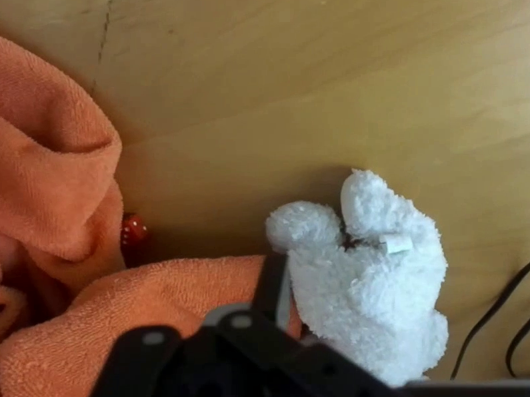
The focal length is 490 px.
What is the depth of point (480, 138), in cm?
29.4
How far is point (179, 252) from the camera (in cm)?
33.9
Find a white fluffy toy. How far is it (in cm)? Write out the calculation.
Location: (365, 284)
Edges: (298, 310), (443, 251)
Apparent size = sqrt((443 - 298)^2 + (310 - 251)^2) = 157 px
Actual size: about 9.0 cm
Distance = focal length * actual size / apparent size = 490 * 9.0 / 157 = 28.1 cm
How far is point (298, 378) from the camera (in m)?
0.09
